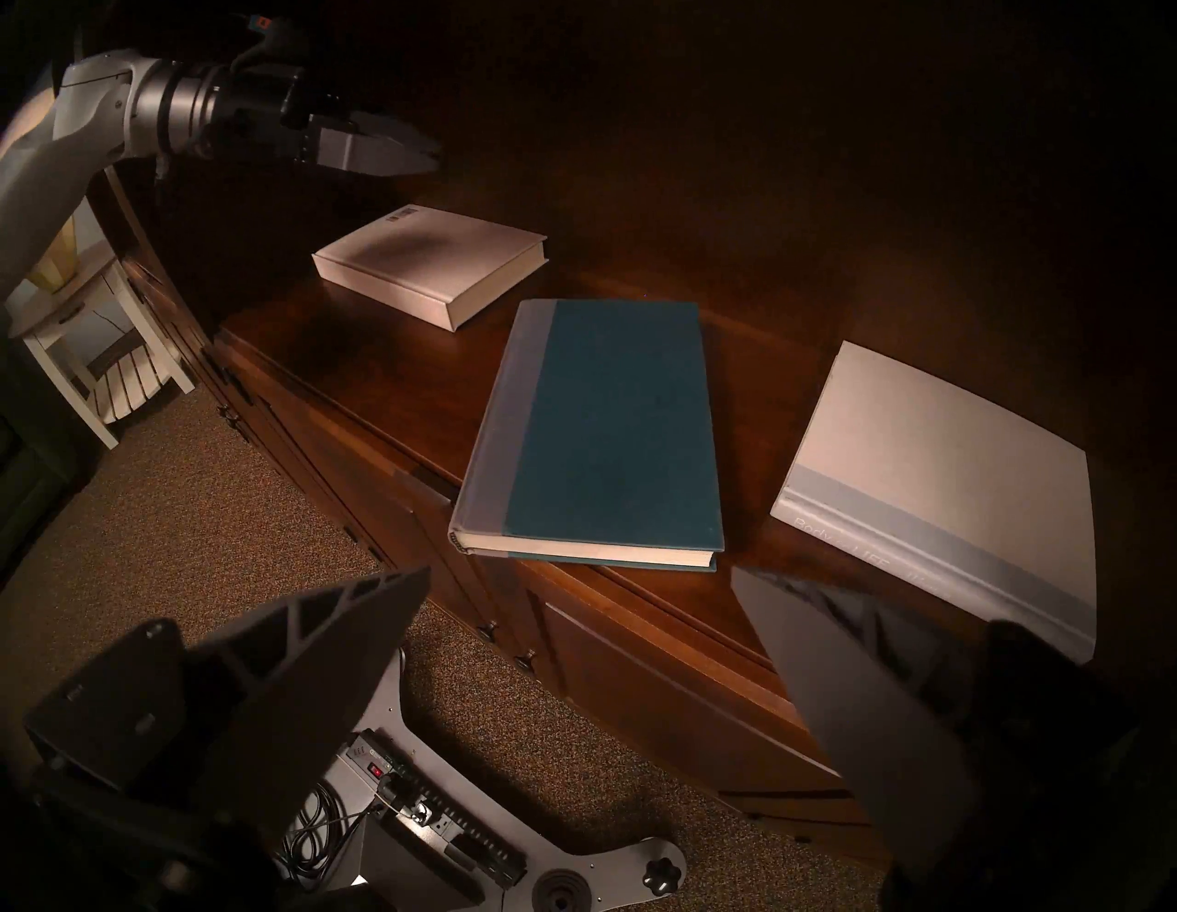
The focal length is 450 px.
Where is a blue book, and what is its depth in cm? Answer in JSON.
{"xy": [611, 420], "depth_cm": 30.8}
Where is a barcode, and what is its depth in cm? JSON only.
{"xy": [402, 213], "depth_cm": 55.0}
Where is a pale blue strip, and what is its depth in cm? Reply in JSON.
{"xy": [944, 538], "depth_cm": 25.2}
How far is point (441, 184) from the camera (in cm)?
51.8
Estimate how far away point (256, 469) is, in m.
1.327
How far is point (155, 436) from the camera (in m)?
1.446
